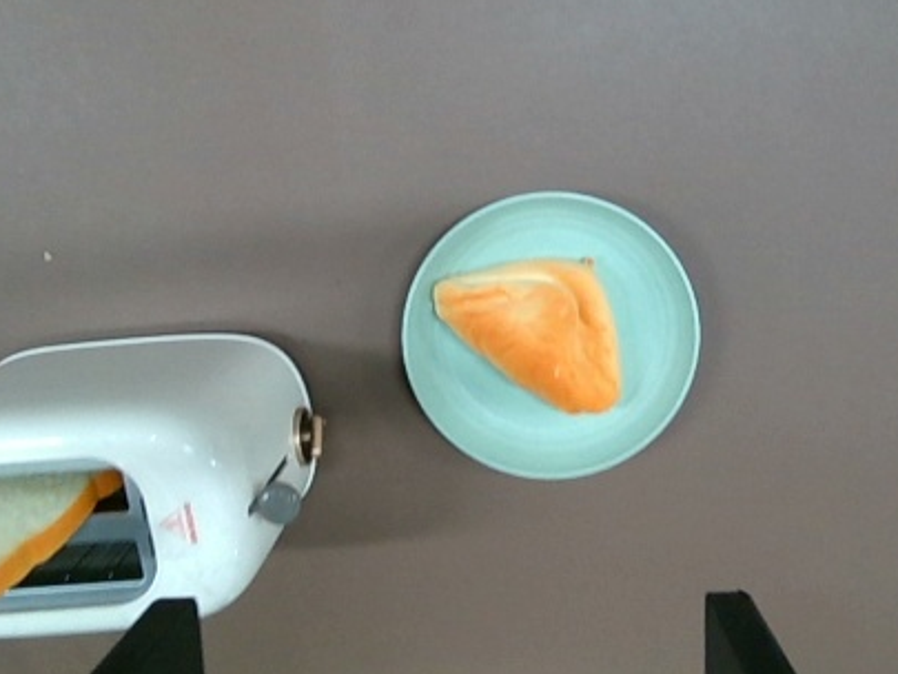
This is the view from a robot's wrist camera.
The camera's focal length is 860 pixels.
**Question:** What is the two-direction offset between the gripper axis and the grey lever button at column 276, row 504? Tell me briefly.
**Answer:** It's 12.5 cm left and 10.4 cm down.

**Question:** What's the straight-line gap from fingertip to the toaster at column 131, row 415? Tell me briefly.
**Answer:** Distance is 36.0 cm.

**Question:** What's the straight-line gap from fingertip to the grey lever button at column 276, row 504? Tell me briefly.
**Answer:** Distance is 34.9 cm.

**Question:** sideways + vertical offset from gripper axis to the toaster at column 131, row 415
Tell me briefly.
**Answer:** You'd move 19.8 cm left and 5.0 cm down.

